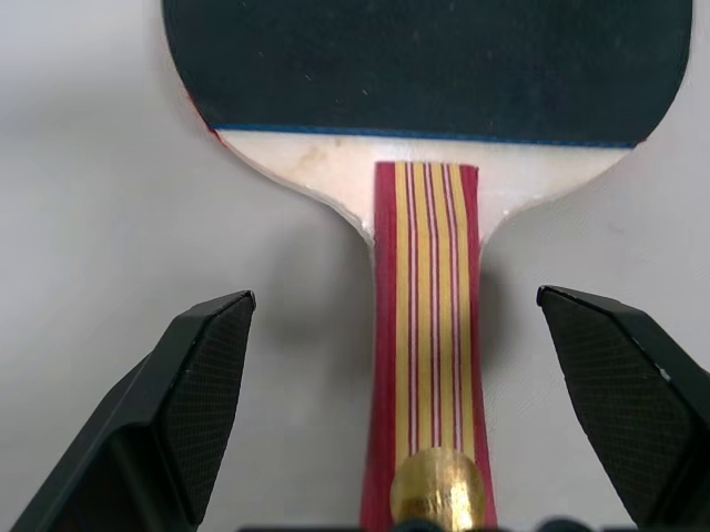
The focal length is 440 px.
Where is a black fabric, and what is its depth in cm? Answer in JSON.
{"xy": [518, 71], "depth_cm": 13.0}
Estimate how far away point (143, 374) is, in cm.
6.7
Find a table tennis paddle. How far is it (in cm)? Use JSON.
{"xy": [433, 119], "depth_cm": 12.6}
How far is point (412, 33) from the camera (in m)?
0.130
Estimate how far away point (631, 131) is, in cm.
12.9
